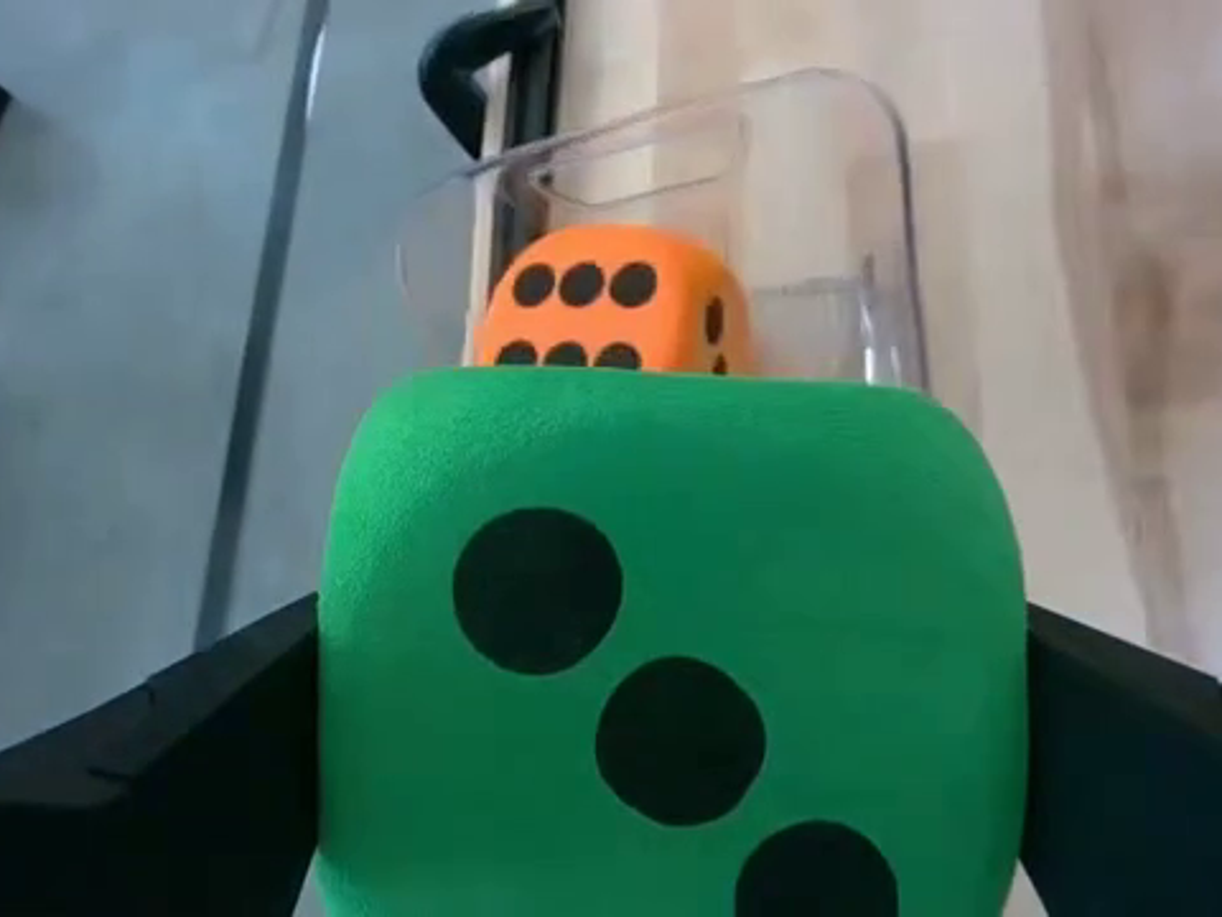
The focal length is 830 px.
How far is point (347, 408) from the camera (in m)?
1.579
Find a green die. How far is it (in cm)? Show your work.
Position in the image: (673, 648)
Edge pixels: (322, 643), (1024, 643)
Apparent size = 1024 − 322 = 702 px
Actual size ≈ 7.2 cm
Depth = focal length × actual size ÷ apparent size = 830 × 7.2 ÷ 702 = 8.5 cm
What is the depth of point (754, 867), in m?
0.081
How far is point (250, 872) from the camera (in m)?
0.074
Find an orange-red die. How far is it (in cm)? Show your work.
Position in the image: (617, 296)
Edge pixels: (494, 291), (743, 302)
Apparent size = √((743 − 494)² + (302 − 291)²) = 249 px
Actual size ≈ 8.8 cm
Depth = focal length × actual size ÷ apparent size = 830 × 8.8 ÷ 249 = 29.3 cm
